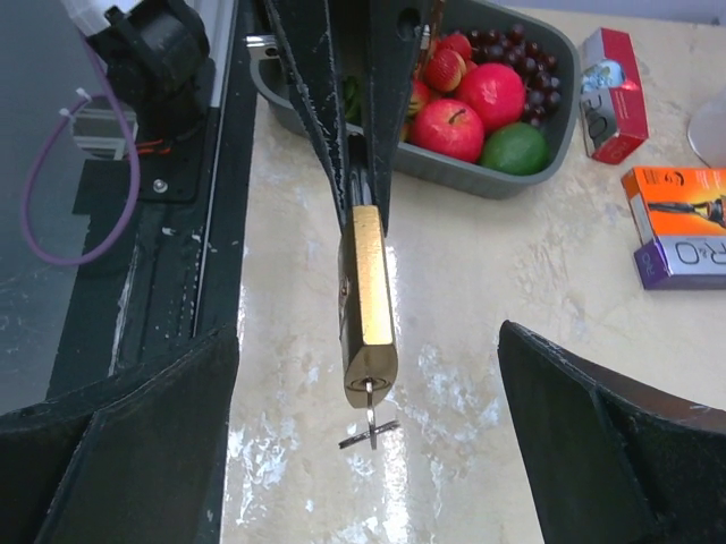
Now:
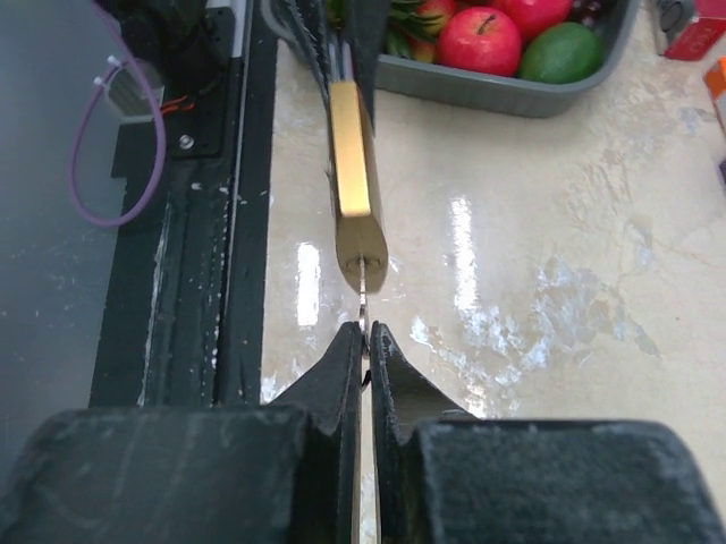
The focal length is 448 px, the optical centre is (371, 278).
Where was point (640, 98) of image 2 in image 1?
[574, 190]
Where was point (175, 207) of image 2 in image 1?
[143, 251]
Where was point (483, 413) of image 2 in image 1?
[444, 468]
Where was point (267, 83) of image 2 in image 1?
[244, 136]
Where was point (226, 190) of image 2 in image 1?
[198, 238]
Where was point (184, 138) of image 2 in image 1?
[158, 182]
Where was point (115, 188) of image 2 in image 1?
[76, 225]
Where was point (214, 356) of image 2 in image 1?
hidden
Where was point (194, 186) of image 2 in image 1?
[165, 231]
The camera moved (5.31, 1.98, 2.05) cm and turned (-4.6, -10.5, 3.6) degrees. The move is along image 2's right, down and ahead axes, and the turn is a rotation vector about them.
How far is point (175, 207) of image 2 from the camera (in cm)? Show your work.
Same point in image 1: (143, 251)
Lens distortion: small
With the camera's turn undone = (143, 251) rotated by (4.6, 10.5, -3.6) degrees = (235, 229)
Parallax in x = 235 - 175 = 60 px
Pixels from centre = 235 - 371 = -136 px
Depth = (focal length * move right - pixels from centre * move ahead) / parallax = (448 * 5.31 - (-136) * 2.05) / 60 = (2378.88 - (-278.8)) / 60 = 2657.68 / 60 = 44.3 cm
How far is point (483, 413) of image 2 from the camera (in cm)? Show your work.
Same point in image 1: (444, 468)
Lens distortion: small
With the camera's turn undone = (444, 468) rotated by (4.6, 10.5, -3.6) degrees = (539, 428)
Parallax in x = 539 - 483 = 56 px
Pixels from centre = 539 - 371 = 168 px
Depth = (focal length * move right - pixels from centre * move ahead) / parallax = (448 * 5.31 - 168 * 2.05) / 56 = (2378.88 - 344.4) / 56 = 2034.48 / 56 = 36.3 cm
